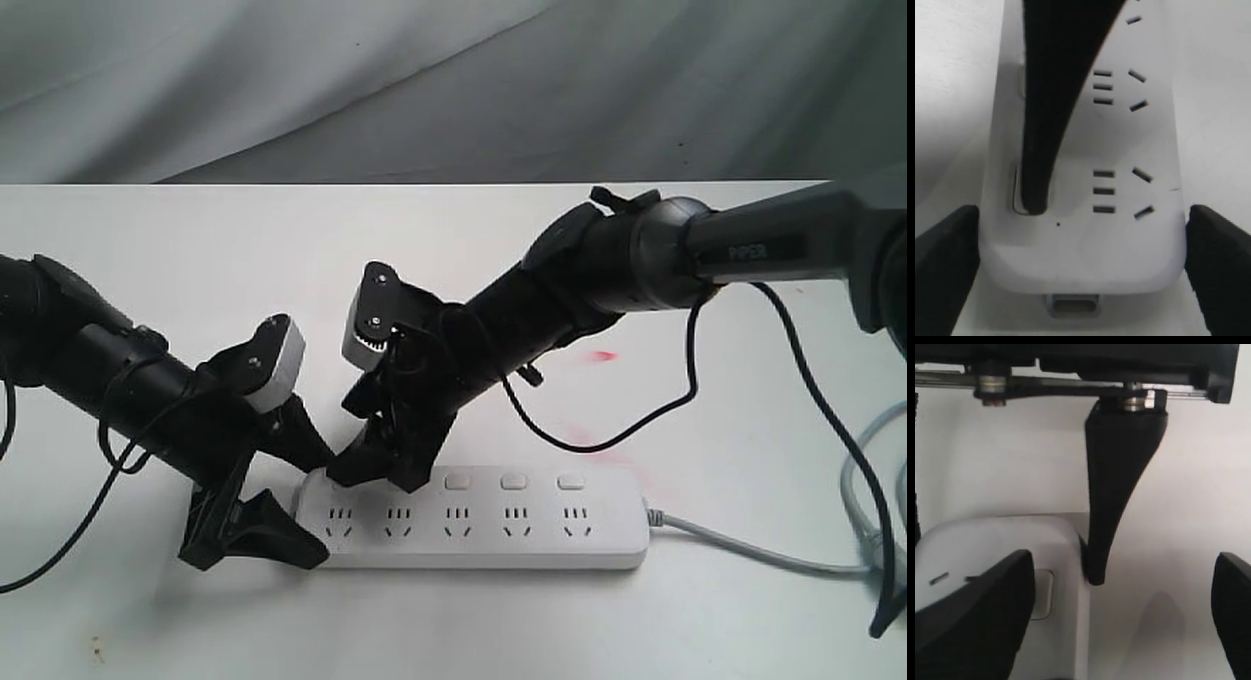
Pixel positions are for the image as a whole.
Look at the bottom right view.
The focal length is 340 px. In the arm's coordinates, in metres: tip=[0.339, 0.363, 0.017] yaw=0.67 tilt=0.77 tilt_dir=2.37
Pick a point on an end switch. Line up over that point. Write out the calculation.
End switch: pixel (1044, 595)
Spot straight below the gripper: (1130, 603)
Offset right in the image ≈ -0.030 m
Offset up in the image ≈ -0.001 m
Image right, in the arm's axes = (cos(yaw), sin(yaw)) = (cos(0.67), sin(0.67)) = (0.784, 0.621)
Image up, in the arm's axes = (-sin(yaw), cos(yaw)) = (-0.621, 0.784)
Move = offset right × image right + offset up × image up = -0.030 × (0.784, 0.621) + (-0.001) × (-0.621, 0.784) = (-0.023, -0.019) m
Goal = tip + move = (0.339, 0.363) + (-0.023, -0.019) = (0.316, 0.344) m
Length of the move = √((-0.023)² + (-0.019)²) = 0.030 m
Already lined up (within 0.02 m)? 0.030 ≥ 0.02, so no
